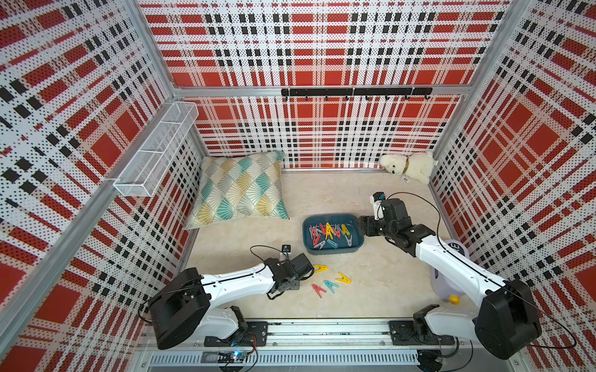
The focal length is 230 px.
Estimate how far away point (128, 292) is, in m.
0.70
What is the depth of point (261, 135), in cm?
112.3
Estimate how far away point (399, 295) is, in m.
0.84
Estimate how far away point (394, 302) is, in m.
0.83
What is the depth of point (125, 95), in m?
0.70
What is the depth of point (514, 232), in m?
0.75
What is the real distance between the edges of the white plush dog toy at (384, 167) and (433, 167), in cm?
23.4
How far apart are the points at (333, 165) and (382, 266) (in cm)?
60.7
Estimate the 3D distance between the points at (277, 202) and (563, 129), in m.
0.91
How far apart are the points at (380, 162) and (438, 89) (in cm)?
42.0
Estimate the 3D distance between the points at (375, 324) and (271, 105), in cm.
94.6
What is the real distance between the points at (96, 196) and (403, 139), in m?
1.20
